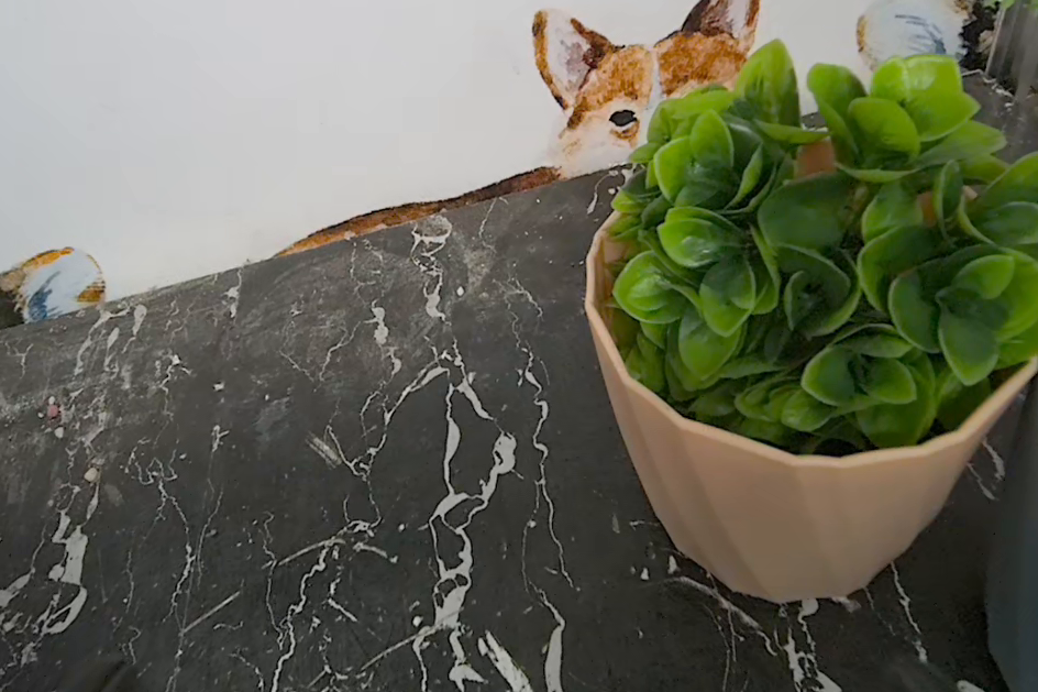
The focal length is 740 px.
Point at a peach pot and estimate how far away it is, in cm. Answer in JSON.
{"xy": [796, 527], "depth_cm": 22.3}
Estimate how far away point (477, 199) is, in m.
0.527
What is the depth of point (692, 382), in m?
0.239
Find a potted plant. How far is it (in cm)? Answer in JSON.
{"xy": [825, 316], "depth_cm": 20.8}
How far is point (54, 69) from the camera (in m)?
0.429
